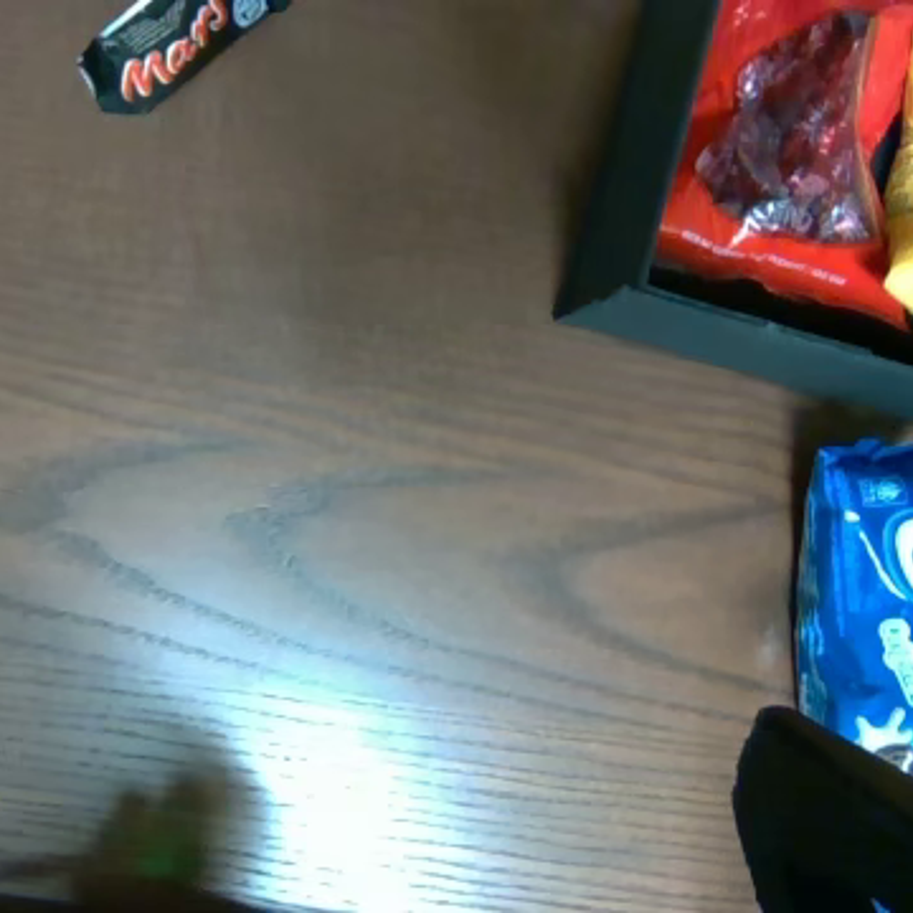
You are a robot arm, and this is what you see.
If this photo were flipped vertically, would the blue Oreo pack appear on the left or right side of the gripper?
Right
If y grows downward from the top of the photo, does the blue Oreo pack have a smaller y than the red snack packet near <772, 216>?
No
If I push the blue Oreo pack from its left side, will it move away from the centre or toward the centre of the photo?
Away from the centre
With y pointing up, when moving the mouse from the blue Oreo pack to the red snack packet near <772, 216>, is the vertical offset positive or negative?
Positive
